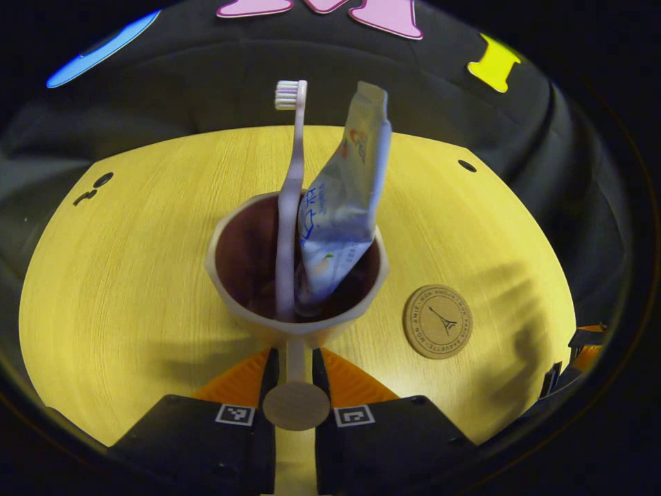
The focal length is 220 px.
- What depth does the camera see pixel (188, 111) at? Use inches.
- 11.3 inches
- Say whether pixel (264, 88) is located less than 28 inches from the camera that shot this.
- yes
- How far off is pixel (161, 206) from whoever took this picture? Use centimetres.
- 23.3 centimetres
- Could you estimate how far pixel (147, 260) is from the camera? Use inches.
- 7.3 inches
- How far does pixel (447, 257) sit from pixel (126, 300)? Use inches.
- 15.2 inches
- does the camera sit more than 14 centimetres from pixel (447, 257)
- yes
